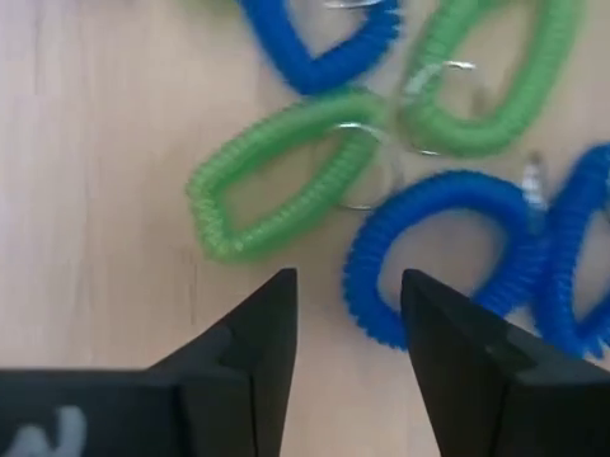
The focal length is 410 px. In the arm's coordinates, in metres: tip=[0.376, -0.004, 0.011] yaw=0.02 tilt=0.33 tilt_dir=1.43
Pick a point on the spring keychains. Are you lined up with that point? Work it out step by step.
Spring keychains: pixel (437, 202)
Going straight down, the gripper lands at: (347, 295)
Offset right in the picture ≈ 0.025 m
Offset up in the picture ≈ 0.026 m
Picture right, in the arm's axes = (cos(yaw), sin(yaw)) = (cos(0.02), sin(0.02)) = (1.000, 0.020)
Picture up, in the arm's axes = (-sin(yaw), cos(yaw)) = (-0.020, 1.000)
Move = offset right × picture right + offset up × picture up = 0.025 × (1.000, 0.020) + 0.026 × (-0.020, 1.000) = (0.024, 0.026) m
Target = tip + move = (0.376, -0.004) + (0.024, 0.026) = (0.400, 0.022) m
Length of the move = √(0.024² + 0.026²) = 0.035 m
Lined up (within 0.02 m)? 0.035 ≥ 0.02, so no
